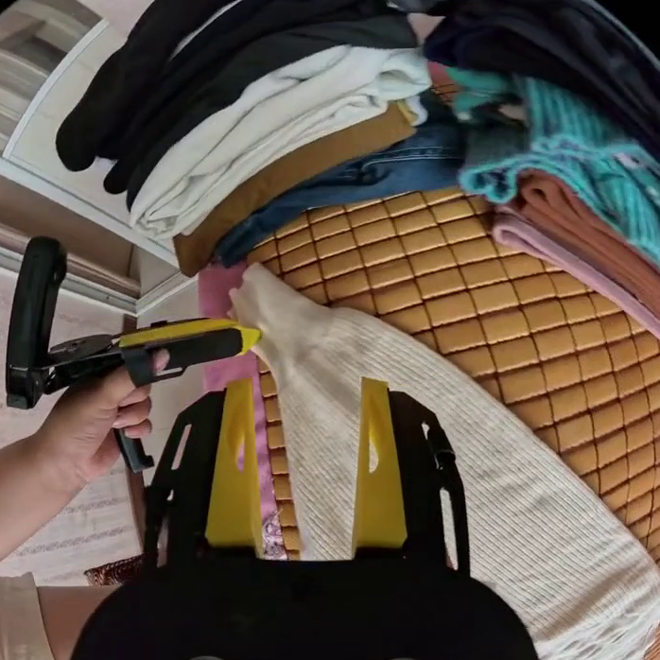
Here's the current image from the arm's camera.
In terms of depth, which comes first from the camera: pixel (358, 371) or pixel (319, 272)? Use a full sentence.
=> For pixel (358, 371) versus pixel (319, 272), closer to the camera is pixel (358, 371).
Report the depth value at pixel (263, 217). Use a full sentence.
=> The scene depth at pixel (263, 217) is 26.6 cm.
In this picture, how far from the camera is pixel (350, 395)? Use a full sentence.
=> From the lens, pixel (350, 395) is about 22.1 cm away.
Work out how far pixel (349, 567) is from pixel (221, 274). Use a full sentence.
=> Going straight from pixel (349, 567) to pixel (221, 274) covers 33.3 cm.
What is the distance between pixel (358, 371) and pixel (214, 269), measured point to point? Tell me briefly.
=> Straight-line distance, pixel (358, 371) to pixel (214, 269): 22.9 cm.
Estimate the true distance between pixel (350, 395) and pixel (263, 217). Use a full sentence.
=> Measured point to point, pixel (350, 395) and pixel (263, 217) are 20.1 cm apart.
